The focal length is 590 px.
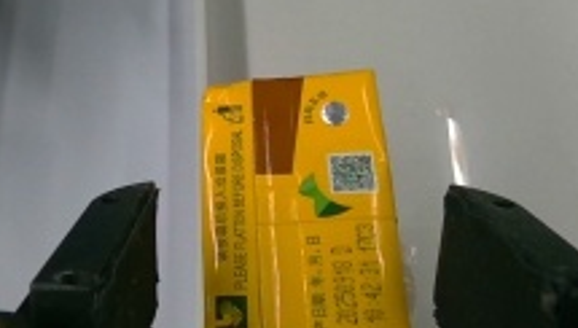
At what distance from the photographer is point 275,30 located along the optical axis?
10.94 inches

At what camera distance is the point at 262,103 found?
134 mm

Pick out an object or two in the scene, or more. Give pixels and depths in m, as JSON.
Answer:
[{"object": "carton", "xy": [302, 221], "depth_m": 0.121}]

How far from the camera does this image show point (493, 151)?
0.253 meters

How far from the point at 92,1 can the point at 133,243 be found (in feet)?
0.772

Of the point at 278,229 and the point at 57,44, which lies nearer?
the point at 278,229

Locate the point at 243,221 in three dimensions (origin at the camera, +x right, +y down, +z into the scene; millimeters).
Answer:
(-10, 12, 121)

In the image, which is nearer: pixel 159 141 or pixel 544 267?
pixel 544 267

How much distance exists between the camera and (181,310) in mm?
223

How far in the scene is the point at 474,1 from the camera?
287 millimetres

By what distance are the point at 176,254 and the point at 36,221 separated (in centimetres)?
6.1

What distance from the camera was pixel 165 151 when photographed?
0.827ft

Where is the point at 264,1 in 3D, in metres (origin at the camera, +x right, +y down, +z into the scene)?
(-0.012, -0.078, 0.285)

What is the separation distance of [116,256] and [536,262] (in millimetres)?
54

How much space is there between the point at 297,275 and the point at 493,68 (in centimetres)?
19.0

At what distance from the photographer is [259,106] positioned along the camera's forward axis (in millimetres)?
134

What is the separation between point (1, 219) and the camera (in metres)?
0.236

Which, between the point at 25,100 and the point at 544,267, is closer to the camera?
the point at 544,267
